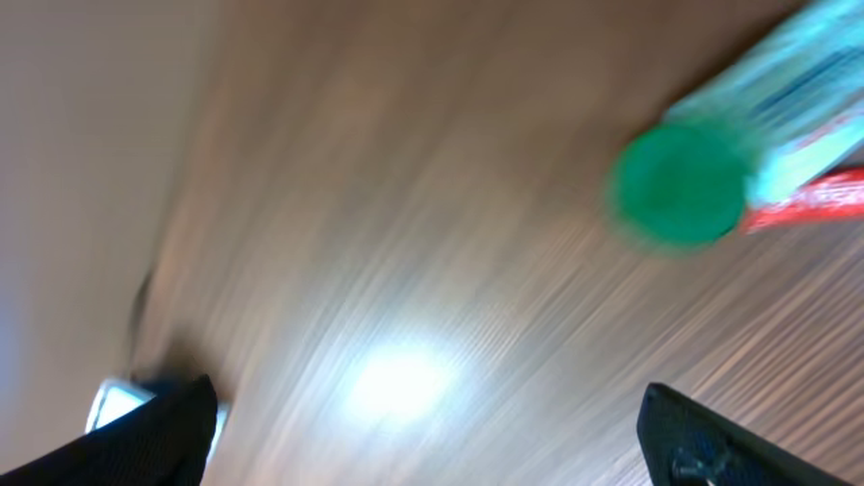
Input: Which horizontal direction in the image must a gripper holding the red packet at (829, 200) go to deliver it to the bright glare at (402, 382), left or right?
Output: left
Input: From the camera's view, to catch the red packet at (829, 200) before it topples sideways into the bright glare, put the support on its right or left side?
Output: left
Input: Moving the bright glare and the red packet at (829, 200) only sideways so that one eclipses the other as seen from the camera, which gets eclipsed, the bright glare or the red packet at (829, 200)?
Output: the bright glare
